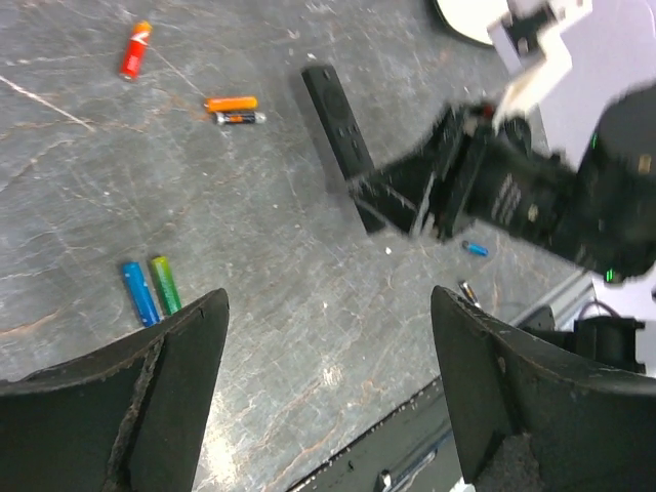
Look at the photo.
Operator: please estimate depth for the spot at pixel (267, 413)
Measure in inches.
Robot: I'd estimate 12.2 inches.
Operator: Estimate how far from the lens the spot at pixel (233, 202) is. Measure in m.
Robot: Its depth is about 0.312 metres.
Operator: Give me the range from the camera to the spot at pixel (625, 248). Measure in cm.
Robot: Roughly 22.4 centimetres.
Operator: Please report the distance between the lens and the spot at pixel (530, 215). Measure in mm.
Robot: That's 253 millimetres.
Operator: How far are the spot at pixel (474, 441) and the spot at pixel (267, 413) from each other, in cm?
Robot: My estimate is 23.6 centimetres.
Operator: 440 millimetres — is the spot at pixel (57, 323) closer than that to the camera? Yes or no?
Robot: yes
